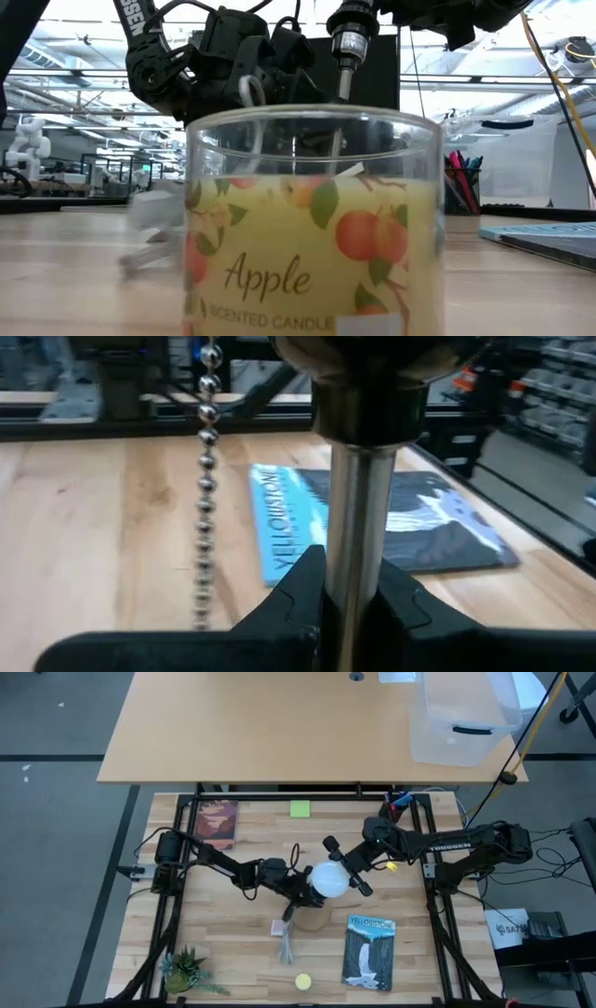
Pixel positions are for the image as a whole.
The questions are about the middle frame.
**distance from camera to the metal stem at (348, 571) in centimeters?**
6.8 centimetres

**Looking at this photo, is the surface at (296, 570) or the surface at (496, 633) farther from where the picture was taken?**
the surface at (296, 570)

**what depth is the surface at (376, 509) at
Use centimeters.**
6.4 centimetres

**For the log: distance between the surface at (296, 570) and the metal stem at (348, 571) in centimeters?**
1.8 centimetres

